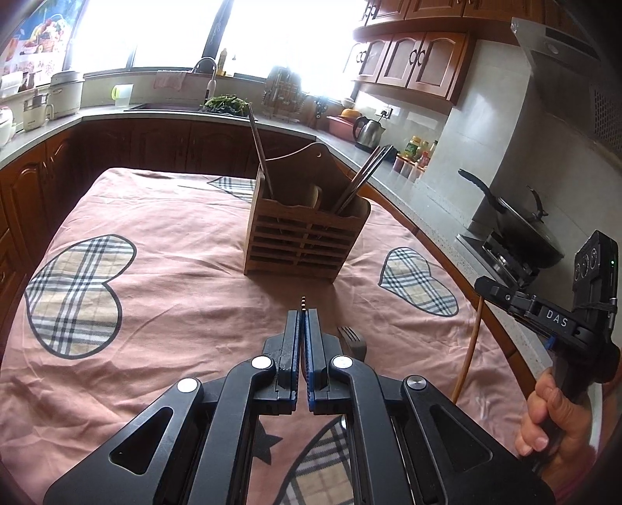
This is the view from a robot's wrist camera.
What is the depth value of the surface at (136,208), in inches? Around 14.1 inches.
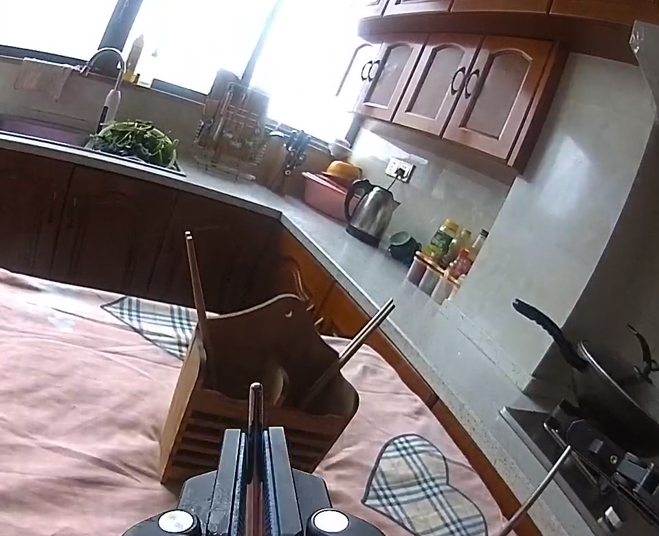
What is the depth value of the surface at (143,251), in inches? Around 51.7 inches.
